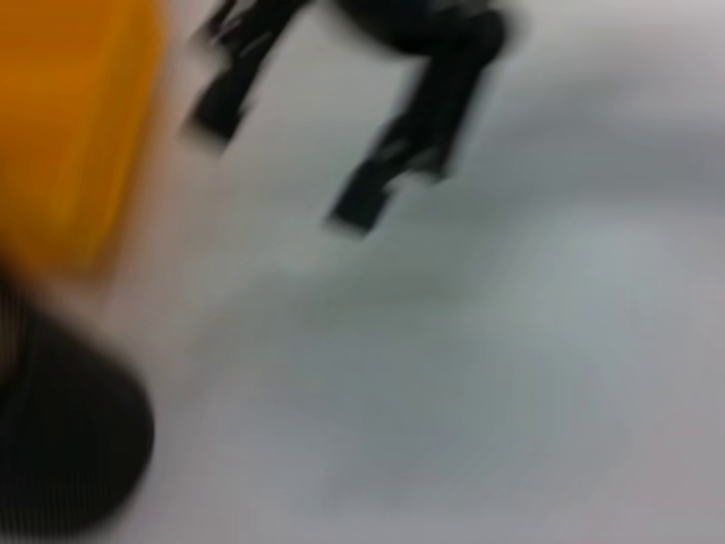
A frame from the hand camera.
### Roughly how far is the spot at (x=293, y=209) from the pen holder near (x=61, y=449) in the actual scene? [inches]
5.8in

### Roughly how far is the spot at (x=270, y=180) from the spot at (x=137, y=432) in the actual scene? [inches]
5.2in

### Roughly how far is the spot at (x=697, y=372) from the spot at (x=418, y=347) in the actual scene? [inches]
4.4in

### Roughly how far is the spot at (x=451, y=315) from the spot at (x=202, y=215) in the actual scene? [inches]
5.1in

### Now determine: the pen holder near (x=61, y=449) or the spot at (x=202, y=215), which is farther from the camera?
The spot at (x=202, y=215)

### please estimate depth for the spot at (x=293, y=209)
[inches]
13.0in

